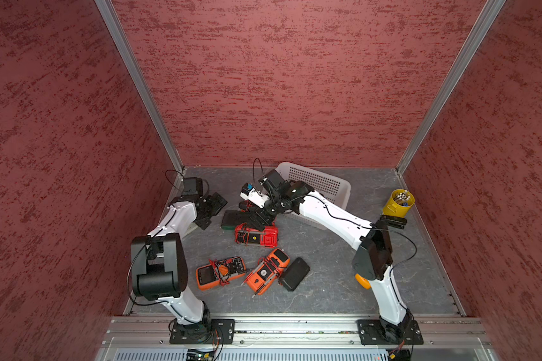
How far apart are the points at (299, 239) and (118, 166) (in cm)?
72.1
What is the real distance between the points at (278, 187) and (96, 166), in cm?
56.0
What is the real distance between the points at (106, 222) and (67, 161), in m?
0.23
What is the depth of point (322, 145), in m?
1.15
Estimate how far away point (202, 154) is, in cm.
120.2
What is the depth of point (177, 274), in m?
0.47
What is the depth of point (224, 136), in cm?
111.8
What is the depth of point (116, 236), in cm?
78.9
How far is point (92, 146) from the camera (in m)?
0.69
